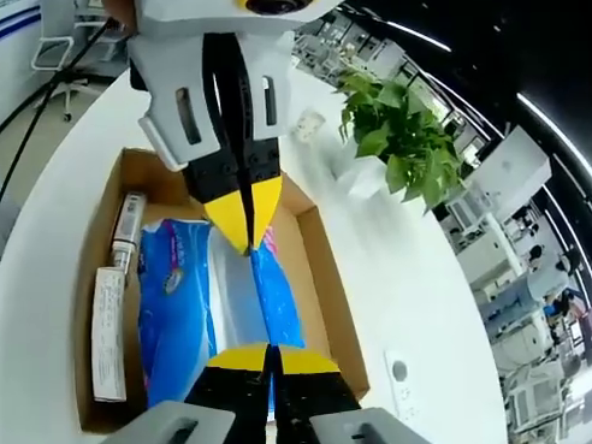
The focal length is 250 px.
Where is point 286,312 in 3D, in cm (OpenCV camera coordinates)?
(-0.5, 5.3, 14.2)

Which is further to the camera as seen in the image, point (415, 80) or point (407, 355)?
point (415, 80)

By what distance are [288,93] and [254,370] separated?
0.130 metres

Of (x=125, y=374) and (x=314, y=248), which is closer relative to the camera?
(x=125, y=374)

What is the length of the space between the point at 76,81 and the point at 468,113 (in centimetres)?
687.9

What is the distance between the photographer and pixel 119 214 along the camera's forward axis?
0.252 m

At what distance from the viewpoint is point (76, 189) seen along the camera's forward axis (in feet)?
0.830

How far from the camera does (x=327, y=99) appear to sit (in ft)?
4.029

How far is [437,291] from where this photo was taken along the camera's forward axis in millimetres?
598

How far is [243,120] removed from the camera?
0.379 ft

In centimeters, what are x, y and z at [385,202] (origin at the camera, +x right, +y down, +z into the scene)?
(27.3, -5.8, 73.7)

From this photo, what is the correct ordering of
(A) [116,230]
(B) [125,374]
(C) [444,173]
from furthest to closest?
(C) [444,173] → (A) [116,230] → (B) [125,374]

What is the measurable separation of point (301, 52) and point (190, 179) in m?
6.022

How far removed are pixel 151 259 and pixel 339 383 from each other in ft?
0.423

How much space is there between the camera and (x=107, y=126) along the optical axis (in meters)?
0.348

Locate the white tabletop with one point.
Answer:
(33, 277)

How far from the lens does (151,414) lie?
4.3 cm

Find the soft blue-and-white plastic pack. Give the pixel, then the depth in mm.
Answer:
[177,313], 117 mm

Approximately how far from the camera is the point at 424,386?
367 millimetres

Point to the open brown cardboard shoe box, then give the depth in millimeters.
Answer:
(327, 277), 358 millimeters
